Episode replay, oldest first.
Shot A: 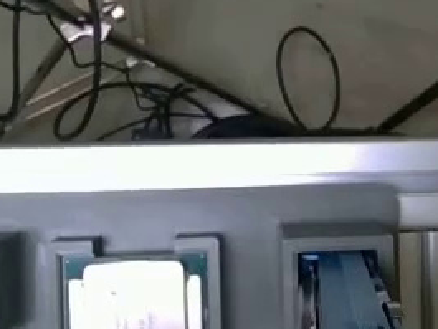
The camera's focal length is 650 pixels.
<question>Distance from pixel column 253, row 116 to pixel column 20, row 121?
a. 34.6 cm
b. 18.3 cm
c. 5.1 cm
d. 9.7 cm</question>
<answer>a. 34.6 cm</answer>
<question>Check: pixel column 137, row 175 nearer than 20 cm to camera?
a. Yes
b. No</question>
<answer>b. No</answer>
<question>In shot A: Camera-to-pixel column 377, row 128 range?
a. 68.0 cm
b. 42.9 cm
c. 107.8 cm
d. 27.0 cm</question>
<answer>c. 107.8 cm</answer>
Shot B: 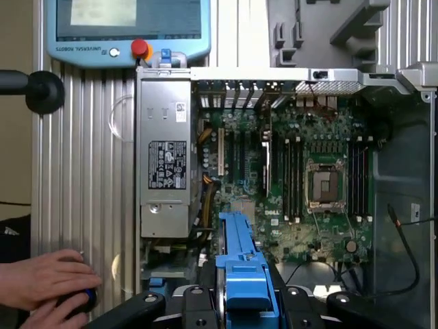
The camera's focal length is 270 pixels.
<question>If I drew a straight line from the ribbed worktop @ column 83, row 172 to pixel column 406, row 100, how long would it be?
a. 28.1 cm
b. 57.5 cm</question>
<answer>b. 57.5 cm</answer>
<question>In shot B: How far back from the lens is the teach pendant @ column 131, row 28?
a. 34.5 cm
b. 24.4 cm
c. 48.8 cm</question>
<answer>c. 48.8 cm</answer>
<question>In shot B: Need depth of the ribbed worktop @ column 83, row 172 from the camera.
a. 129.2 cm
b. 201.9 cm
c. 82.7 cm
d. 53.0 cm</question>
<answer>d. 53.0 cm</answer>
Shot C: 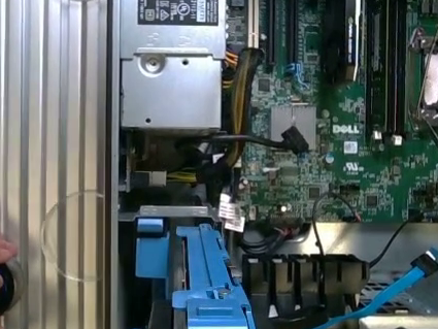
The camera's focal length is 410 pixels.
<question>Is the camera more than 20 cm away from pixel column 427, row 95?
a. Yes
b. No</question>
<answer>a. Yes</answer>
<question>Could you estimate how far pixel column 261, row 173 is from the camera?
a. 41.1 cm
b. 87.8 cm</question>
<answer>a. 41.1 cm</answer>
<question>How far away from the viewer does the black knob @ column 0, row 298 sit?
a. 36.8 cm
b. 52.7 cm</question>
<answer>a. 36.8 cm</answer>
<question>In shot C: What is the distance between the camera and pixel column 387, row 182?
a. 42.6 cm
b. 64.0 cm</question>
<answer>a. 42.6 cm</answer>
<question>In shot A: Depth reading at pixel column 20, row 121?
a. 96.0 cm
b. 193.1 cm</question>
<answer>a. 96.0 cm</answer>
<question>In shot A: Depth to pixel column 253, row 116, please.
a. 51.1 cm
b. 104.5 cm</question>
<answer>b. 104.5 cm</answer>
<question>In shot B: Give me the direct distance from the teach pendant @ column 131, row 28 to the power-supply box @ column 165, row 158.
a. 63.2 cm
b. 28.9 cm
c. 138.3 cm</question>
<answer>b. 28.9 cm</answer>
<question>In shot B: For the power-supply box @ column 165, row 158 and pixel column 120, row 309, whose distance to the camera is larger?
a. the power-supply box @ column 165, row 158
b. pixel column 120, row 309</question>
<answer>a. the power-supply box @ column 165, row 158</answer>
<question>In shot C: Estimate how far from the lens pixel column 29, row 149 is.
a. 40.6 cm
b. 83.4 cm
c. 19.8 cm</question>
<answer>a. 40.6 cm</answer>
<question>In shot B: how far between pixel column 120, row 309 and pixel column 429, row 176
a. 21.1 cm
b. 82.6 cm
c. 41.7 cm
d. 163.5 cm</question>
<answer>c. 41.7 cm</answer>
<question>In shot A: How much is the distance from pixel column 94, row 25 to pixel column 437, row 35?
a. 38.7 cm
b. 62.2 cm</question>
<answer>b. 62.2 cm</answer>
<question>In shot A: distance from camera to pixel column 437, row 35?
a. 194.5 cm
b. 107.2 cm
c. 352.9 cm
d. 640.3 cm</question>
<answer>b. 107.2 cm</answer>
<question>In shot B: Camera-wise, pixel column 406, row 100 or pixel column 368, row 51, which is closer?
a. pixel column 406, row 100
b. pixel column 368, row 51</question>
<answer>a. pixel column 406, row 100</answer>
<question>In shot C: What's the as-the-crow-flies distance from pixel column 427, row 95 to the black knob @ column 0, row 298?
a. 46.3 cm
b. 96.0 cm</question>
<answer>a. 46.3 cm</answer>
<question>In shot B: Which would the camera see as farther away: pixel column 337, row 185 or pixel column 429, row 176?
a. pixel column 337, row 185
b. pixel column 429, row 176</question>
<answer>a. pixel column 337, row 185</answer>
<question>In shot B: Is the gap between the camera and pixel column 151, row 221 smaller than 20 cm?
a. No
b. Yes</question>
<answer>a. No</answer>
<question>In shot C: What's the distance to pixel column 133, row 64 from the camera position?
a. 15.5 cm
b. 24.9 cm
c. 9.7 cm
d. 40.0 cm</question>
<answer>b. 24.9 cm</answer>
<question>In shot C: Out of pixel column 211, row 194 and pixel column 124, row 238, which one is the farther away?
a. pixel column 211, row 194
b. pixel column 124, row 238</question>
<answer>a. pixel column 211, row 194</answer>
